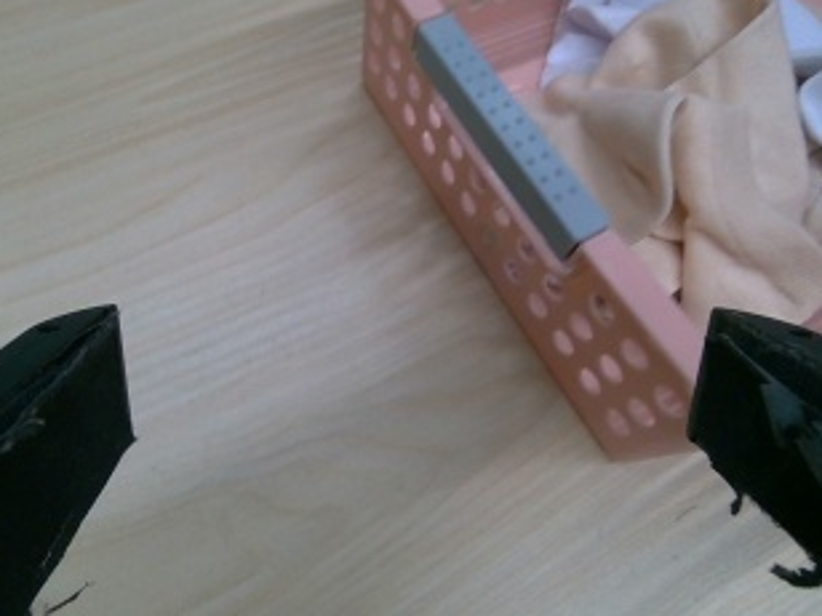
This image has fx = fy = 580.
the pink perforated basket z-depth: 17 centimeters
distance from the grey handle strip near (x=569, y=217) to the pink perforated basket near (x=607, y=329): 4 centimeters
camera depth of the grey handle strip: 14 centimeters
